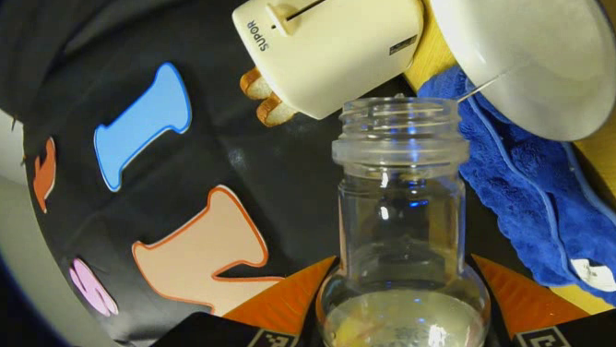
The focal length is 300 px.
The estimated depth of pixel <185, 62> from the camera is 46.3 cm.
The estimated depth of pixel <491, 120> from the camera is 19.2 cm.
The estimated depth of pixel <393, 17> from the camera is 21.2 cm.
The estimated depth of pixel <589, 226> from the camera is 16.2 cm.
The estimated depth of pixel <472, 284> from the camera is 8.7 cm.
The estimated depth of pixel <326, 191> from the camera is 42.8 cm.
